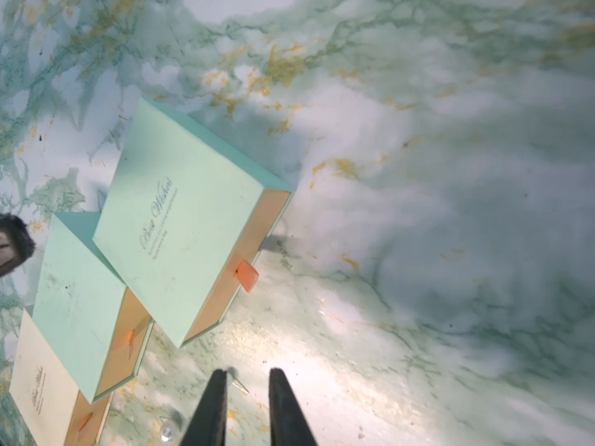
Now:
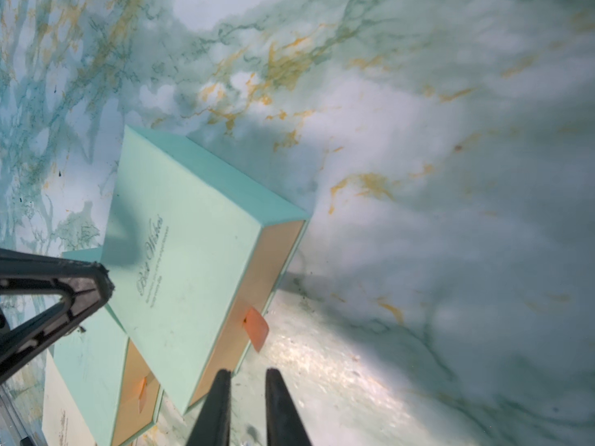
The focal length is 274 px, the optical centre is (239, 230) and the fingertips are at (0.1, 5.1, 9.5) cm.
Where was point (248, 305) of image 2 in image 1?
[241, 258]
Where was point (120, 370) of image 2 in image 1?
[114, 318]
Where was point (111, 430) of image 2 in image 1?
[98, 376]
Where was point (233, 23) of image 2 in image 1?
[240, 22]
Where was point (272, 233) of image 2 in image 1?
[268, 197]
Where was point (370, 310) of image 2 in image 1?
[335, 264]
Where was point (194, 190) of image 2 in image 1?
[205, 159]
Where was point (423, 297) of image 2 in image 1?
[374, 253]
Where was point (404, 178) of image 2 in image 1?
[367, 164]
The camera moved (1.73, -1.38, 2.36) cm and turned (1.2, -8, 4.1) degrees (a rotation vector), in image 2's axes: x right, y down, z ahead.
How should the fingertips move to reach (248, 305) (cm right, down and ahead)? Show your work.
In image 1: (241, 258)
Lens distortion: small
Without the rotation = (241, 258) rotated by (-1.2, 8, -4.1) degrees = (282, 263)
Shift in y = 263 - 305 = -42 px
Pixels from centre = 263 - 230 = 33 px
Depth = (focal length * move down - pixels from centre * move ahead) / shift = (274 * (-1.38) - 33 * 2.36) / (-42) = (-378.12 - 77.88) / (-42) = -456 / (-42) = 10.9 cm
Right of the camera ~ 0.4 cm
Down from the camera ~ 2.8 cm
From the fingertips = (right, down, depth) - fingertips = (0.4, 2.8, 10.9) - (0.1, 5.1, 9.5) = (0.3, -2.3, 1.4) cm
Between the fingers? no
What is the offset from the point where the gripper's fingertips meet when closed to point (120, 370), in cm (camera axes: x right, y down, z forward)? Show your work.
In image 1: (114, 318)
Lens distortion: small
Without the rotation = (114, 318) rotated by (-1.2, 8, -4.1) degrees = (163, 327)
Shift in x = 163 - 120 = 43 px
Pixels from centre = 163 - 239 = -76 px
Depth = (focal length * move right - pixels from centre * move ahead) / shift = (274 * 1.73 - (-76) * 2.36) / 43 = (474.02 - (-179.36)) / 43 = 653.38 / 43 = 15.2 cm
Right of the camera ~ -6.7 cm
Down from the camera ~ 7.3 cm
From the fingertips = (right, down, depth) - fingertips = (-6.7, 7.3, 15.2) - (0.1, 5.1, 9.5) = (-6.8, 2.2, 5.7) cm
Between the fingers? no
